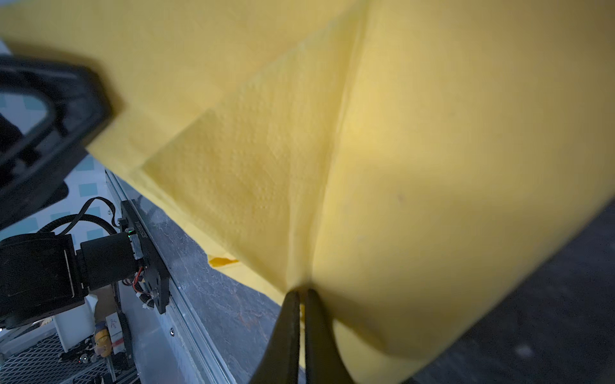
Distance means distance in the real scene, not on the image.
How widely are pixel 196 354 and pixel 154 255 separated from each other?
127 mm

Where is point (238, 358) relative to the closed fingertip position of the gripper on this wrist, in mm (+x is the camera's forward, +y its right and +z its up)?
(71, -48, -75)

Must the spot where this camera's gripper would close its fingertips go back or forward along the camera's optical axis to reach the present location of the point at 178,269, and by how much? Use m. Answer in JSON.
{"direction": "forward", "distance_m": 0.142}

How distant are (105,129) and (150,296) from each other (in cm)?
41.3

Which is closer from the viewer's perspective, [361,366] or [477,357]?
[477,357]

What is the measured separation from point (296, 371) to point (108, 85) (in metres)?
0.095

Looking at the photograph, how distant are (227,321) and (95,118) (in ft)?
0.529

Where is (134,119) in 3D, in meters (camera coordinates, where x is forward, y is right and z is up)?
(0.065, -0.051, 0.018)

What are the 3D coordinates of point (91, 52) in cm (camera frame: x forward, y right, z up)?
(6.1, -6.0, 3.5)

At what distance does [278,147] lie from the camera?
0.205ft

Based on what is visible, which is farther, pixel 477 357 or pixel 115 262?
pixel 115 262

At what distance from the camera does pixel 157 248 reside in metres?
0.288

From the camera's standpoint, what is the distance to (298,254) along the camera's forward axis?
0.284 feet

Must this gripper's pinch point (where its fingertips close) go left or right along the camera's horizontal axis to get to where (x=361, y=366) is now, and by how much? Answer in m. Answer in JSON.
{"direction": "right", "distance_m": 0.024}

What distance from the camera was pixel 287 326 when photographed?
7.2cm

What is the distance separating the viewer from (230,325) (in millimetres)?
167

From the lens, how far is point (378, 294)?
0.072 m

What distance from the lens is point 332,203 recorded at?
69mm

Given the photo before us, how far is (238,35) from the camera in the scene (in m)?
0.054

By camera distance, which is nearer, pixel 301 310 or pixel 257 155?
pixel 257 155

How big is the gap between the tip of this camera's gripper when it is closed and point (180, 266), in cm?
19.1

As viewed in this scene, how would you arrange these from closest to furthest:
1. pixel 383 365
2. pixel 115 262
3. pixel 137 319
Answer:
pixel 383 365
pixel 115 262
pixel 137 319

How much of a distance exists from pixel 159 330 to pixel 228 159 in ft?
1.349

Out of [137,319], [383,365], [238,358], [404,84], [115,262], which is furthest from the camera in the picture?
[137,319]

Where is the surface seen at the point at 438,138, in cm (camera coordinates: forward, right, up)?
(4.9, 3.1, 1.0)

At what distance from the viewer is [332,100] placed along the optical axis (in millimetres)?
55

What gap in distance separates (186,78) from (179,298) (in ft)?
0.883
